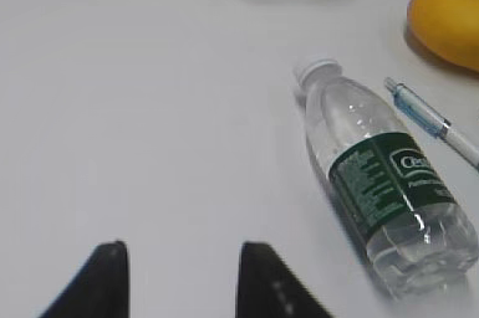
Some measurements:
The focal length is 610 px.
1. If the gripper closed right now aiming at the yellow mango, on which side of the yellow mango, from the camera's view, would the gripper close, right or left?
left
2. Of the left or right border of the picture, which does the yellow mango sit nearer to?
right
